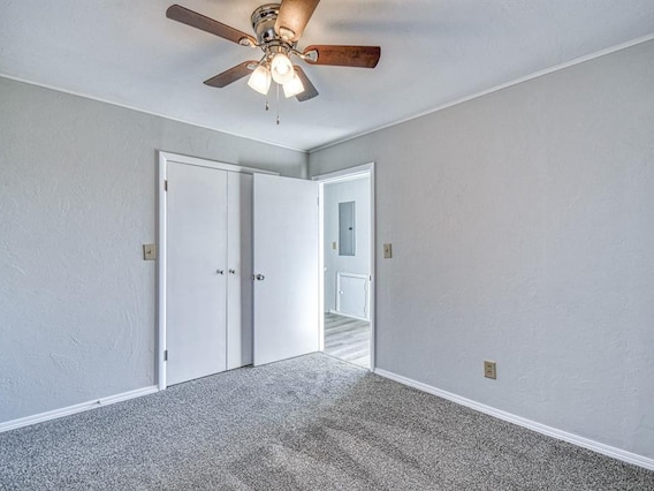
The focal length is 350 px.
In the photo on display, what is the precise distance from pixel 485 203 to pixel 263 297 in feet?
7.03

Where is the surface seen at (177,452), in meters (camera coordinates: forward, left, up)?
(1.98, 0.86, -1.19)

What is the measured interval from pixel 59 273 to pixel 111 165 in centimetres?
86

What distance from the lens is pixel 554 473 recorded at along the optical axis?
1.84 meters

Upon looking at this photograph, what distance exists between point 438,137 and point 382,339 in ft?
5.89

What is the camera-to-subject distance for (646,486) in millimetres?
1743

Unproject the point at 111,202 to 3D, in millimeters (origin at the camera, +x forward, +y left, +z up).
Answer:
(2576, 1632, 326)

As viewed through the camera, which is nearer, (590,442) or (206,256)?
(590,442)

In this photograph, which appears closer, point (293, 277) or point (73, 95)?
point (73, 95)

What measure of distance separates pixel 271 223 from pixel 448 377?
6.88 feet

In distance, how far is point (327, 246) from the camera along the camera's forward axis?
6.03m

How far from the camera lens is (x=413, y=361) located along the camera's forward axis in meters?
2.94

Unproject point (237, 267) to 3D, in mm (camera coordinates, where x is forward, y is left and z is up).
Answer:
(3369, 874, -219)

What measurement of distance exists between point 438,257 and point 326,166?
5.42ft

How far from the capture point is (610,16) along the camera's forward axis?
171cm

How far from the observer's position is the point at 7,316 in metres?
2.17

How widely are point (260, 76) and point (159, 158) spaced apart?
1.53m

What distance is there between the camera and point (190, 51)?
1925 millimetres

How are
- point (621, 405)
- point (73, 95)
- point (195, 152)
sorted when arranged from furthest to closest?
point (195, 152)
point (73, 95)
point (621, 405)

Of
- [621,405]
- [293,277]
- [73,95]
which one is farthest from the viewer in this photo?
[293,277]

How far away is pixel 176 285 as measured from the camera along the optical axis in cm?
293

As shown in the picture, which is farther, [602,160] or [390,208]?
[390,208]

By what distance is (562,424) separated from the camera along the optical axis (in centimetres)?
216
